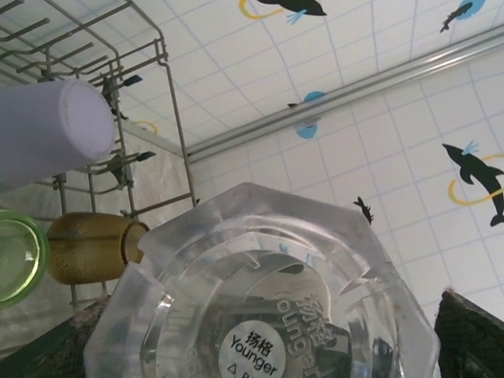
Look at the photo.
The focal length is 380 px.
How far forward along the tool axis does the light green cup sit relative to the gripper's fingertips?
Answer: 12.4 cm
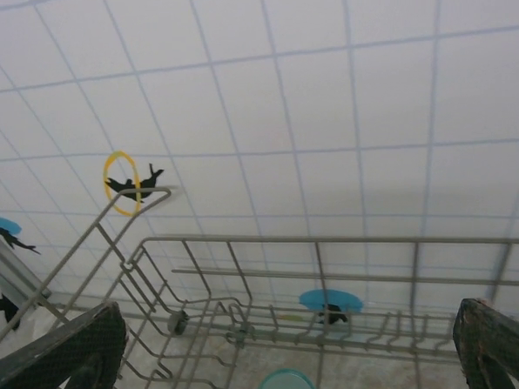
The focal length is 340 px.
How far forward along the tool axis does the blue sticker @ (312, 298) sit relative to the gripper's fingertips?
Answer: 29.7 cm
